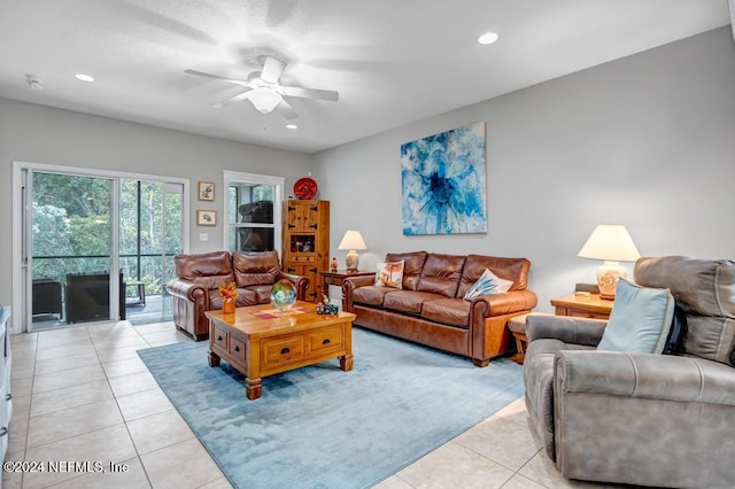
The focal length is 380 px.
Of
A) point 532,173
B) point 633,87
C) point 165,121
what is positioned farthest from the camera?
point 165,121

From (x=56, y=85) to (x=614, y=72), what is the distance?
542cm

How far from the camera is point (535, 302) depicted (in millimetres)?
3742

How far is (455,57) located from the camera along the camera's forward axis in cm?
325

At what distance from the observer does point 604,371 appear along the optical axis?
162cm

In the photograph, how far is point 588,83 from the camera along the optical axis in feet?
11.3

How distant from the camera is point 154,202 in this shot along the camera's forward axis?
17.8ft

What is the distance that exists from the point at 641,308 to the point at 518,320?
1.49 meters

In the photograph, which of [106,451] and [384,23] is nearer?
[106,451]

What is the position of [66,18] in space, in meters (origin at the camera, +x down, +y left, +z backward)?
(-1.62, 2.17, -2.70)

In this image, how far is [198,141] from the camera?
18.7ft

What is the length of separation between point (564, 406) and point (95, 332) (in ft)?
16.5

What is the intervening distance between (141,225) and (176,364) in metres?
2.88

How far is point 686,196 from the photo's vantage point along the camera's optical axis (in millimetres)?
2926

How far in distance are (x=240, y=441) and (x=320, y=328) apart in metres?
1.10

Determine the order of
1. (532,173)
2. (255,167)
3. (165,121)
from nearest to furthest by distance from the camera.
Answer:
(532,173)
(165,121)
(255,167)

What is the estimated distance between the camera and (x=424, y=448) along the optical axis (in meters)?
2.04

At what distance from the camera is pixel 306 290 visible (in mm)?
4957

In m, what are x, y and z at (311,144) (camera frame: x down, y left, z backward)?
(-1.69, 0.94, -6.31)

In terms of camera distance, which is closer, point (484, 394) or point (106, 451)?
point (106, 451)

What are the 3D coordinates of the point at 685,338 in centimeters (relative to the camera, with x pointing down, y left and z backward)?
(47, -161, -190)

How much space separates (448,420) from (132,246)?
16.5 feet

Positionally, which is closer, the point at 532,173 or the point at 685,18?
the point at 685,18
